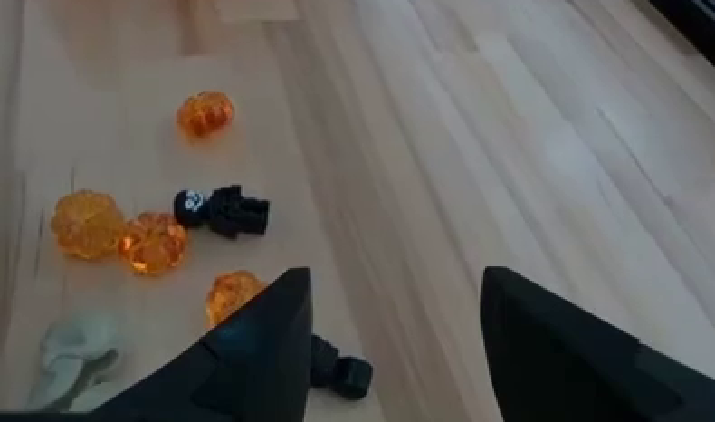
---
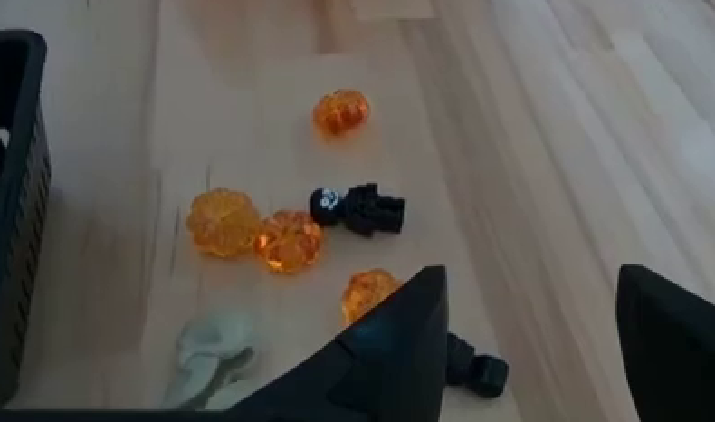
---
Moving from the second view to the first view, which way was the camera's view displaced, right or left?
Right
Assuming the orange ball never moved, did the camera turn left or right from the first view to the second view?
Left
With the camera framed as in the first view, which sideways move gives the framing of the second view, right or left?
Left
